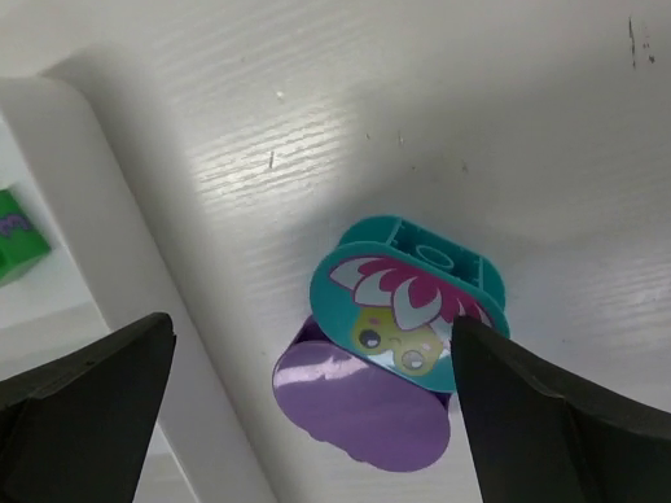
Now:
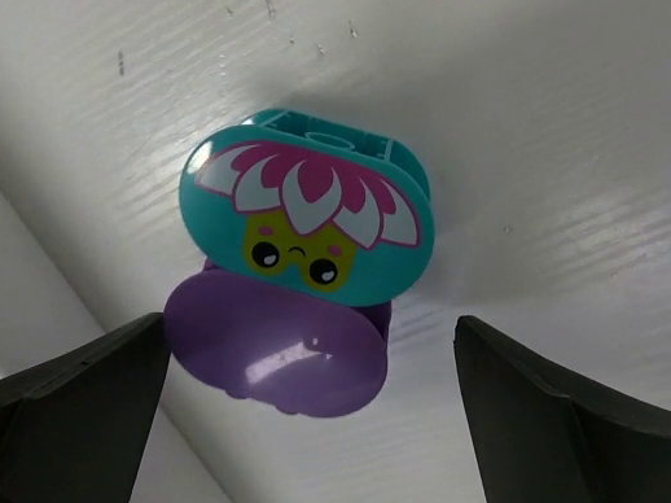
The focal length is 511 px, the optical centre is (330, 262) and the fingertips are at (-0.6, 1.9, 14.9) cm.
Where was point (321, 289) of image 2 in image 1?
[407, 373]
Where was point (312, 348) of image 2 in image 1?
[390, 416]
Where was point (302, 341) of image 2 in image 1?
[383, 408]
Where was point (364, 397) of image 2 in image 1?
[424, 461]
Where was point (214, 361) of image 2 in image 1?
[307, 409]
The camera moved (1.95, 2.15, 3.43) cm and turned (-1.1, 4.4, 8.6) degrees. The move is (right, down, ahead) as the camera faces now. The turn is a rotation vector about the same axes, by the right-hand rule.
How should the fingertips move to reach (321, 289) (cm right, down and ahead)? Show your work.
Match in image 1: (407, 373)
Lens distortion: small
Without the rotation = (407, 373) rotated by (1.1, -4.4, -8.6) degrees = (382, 352)
Parallax in y = 352 − 289 = 63 px
Pixels from centre = 352 − 262 = 90 px
Depth = (focal length × move down − pixels from centre × move ahead) ÷ parallax = (511 × 2.15 − 90 × 3.43) ÷ 63 = (1098.65 − 308.7) ÷ 63 = 789.95 ÷ 63 = 12.5 cm
Right of the camera = (x − centre x) × depth ÷ focal length = (321 − 330) × 12.5 ÷ 511 = -0.2 cm
Down from the camera = (y − centre y) × depth ÷ focal length = (289 − 262) × 12.5 ÷ 511 = 0.7 cm
Offset = (right, down, depth) − fingertips = (-0.2, 0.7, 12.5) − (-0.6, 1.9, 14.9) = (0.4, -1.2, -2.4) cm
Would the fingertips close on that exact spot? no
